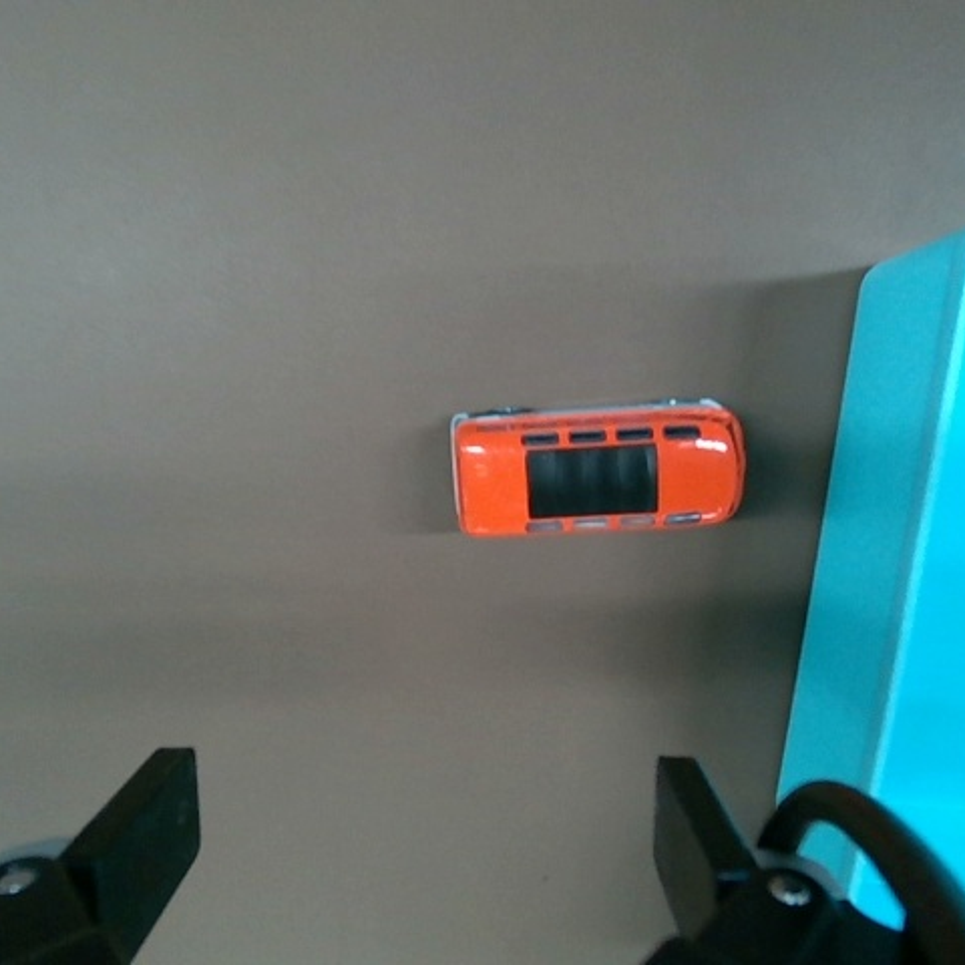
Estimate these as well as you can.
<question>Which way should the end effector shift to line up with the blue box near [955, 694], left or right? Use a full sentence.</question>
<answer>Relative to the gripper, the blue box near [955, 694] is on the right.</answer>
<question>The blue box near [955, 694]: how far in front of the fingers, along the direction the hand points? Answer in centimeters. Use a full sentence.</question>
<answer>The axial distance from the jaws to the blue box near [955, 694] is 19.0 cm.</answer>
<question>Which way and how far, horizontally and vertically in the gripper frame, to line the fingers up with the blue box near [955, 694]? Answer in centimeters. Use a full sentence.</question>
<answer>The in-plane displacement from the gripper axis to the blue box near [955, 694] amounts to 23.5 cm right and 6.1 cm down.</answer>
